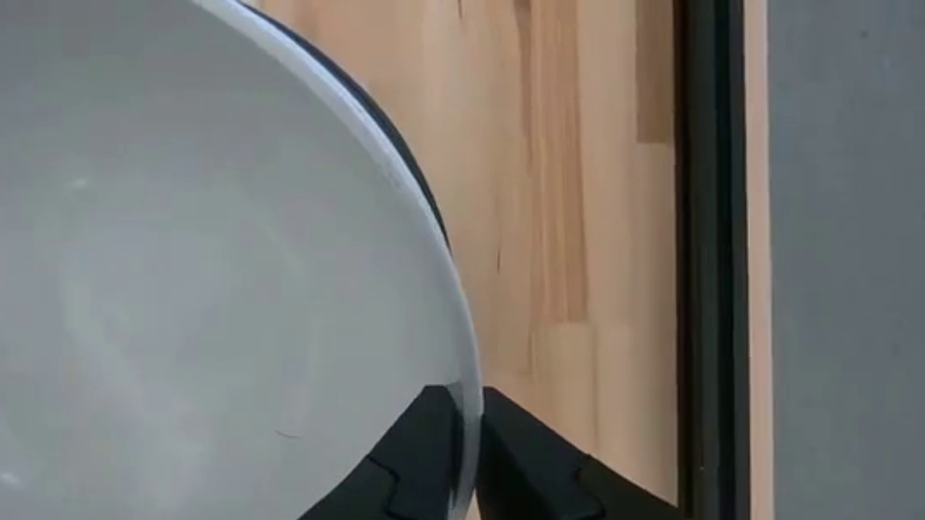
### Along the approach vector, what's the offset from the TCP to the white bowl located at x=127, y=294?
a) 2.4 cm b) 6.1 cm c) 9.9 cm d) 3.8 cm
d) 3.8 cm

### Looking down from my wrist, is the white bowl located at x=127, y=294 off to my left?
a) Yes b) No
a) Yes

